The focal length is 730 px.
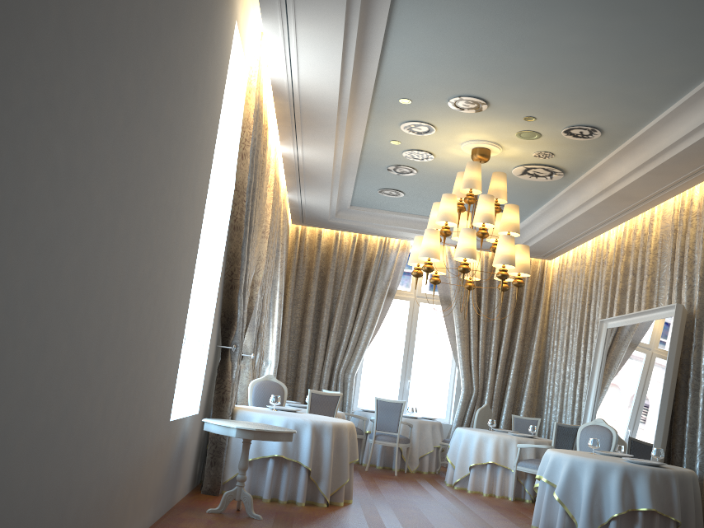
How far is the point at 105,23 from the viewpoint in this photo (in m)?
3.03

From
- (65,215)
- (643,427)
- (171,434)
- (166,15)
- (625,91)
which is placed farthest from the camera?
(643,427)

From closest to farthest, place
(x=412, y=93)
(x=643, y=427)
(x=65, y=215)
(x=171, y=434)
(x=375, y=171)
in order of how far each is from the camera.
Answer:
(x=65, y=215) → (x=171, y=434) → (x=412, y=93) → (x=643, y=427) → (x=375, y=171)

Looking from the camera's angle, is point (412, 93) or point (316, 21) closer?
point (316, 21)

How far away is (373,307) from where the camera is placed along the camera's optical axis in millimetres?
13462

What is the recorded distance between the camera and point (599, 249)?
38.5ft

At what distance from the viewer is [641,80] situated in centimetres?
675

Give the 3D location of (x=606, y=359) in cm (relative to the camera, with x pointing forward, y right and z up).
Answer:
(1013, 353, -133)

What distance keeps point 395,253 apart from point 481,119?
19.0ft

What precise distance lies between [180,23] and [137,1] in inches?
34.8

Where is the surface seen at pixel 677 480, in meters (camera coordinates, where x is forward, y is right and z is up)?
(6.91, 3.10, -2.06)

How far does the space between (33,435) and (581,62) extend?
5557 mm

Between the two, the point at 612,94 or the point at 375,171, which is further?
the point at 375,171

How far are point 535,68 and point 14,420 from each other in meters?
5.62

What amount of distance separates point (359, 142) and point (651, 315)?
423 cm

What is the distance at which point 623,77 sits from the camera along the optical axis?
6754mm

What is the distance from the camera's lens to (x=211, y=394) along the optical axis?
761cm

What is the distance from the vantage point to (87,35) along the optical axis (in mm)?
2854

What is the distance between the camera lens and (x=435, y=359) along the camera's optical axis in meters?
20.3

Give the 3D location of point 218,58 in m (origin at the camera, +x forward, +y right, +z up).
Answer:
(5.53, -1.01, 1.55)

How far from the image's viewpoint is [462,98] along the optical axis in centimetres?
763

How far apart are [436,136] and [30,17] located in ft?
22.6

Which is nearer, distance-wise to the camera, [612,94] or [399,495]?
[612,94]
